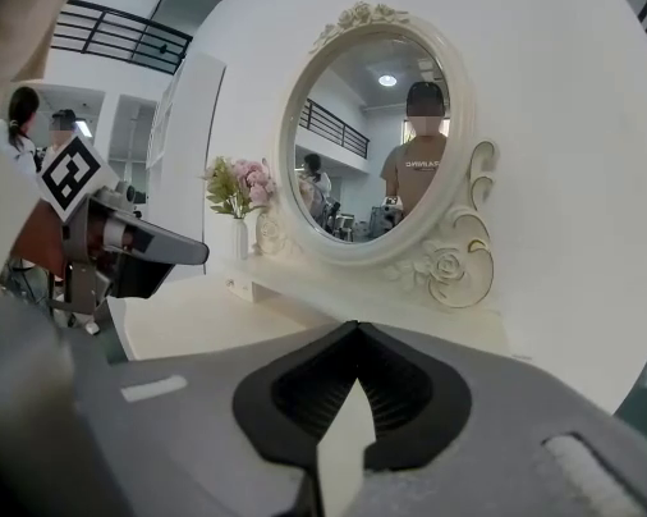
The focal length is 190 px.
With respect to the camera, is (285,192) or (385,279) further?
(285,192)

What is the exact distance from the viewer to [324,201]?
0.50 meters

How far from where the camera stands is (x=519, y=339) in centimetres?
25.5

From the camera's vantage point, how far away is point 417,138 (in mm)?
313

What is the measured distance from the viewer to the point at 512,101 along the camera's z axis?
0.17 meters

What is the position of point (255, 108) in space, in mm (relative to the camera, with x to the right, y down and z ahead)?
(-292, -570, 615)

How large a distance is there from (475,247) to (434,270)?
83mm

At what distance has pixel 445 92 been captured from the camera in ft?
0.78

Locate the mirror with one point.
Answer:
[377, 143]

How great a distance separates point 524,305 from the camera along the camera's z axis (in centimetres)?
24.3

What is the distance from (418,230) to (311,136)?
16.14 inches

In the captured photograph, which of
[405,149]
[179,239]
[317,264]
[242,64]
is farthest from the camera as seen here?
[242,64]

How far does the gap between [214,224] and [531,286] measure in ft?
4.01

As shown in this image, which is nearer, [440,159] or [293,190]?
[440,159]

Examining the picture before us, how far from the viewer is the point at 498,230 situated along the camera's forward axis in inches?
9.71

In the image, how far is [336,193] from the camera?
472mm

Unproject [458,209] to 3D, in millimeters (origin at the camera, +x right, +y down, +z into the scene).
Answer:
(226, -79, 267)

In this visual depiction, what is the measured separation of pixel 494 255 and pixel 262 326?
0.49 metres
